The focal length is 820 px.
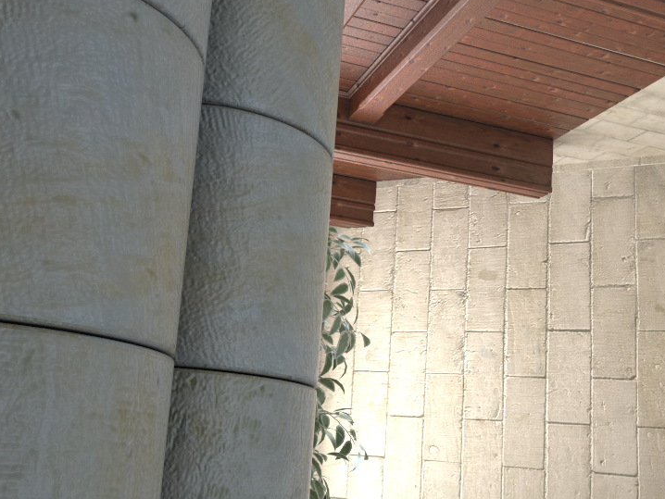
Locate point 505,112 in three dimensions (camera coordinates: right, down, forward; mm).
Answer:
(1150, -908, 5532)

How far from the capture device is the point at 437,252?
6.63m

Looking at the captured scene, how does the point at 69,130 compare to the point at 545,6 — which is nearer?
the point at 69,130

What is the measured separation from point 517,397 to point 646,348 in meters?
0.98

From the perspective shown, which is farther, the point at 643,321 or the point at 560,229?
the point at 560,229

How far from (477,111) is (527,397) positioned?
2125mm

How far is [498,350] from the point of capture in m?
6.20

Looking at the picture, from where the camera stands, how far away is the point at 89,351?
1.65 ft

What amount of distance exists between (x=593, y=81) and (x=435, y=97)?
975mm

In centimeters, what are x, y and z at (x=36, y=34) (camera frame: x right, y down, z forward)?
(-18, -13, 52)

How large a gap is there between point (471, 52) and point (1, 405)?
4597mm

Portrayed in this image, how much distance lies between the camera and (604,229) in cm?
611

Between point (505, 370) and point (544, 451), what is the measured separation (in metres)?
0.66

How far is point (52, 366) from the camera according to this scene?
486 millimetres

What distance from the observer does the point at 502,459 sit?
19.6 feet

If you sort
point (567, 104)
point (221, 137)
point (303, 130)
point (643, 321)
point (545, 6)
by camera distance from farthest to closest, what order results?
point (643, 321), point (567, 104), point (545, 6), point (303, 130), point (221, 137)

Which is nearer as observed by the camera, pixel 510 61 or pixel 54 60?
pixel 54 60

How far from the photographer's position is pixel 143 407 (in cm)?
54

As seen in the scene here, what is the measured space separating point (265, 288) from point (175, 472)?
0.57ft

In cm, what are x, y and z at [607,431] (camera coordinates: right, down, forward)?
(195, 129, 572)

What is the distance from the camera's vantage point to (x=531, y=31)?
4530 mm

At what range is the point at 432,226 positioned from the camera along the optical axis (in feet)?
22.0

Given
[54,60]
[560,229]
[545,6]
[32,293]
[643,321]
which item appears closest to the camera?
[32,293]
